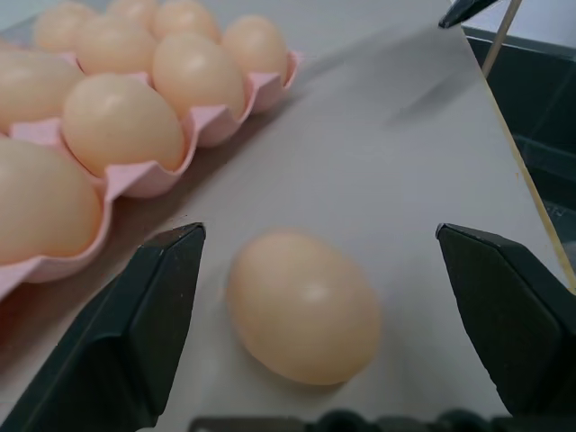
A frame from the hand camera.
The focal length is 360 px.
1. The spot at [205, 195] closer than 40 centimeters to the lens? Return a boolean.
True
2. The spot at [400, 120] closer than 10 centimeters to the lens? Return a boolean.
False
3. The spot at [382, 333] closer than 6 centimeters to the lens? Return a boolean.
False
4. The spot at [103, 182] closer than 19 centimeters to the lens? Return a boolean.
True
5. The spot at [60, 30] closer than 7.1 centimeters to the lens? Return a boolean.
False
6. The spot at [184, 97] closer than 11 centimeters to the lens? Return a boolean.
False
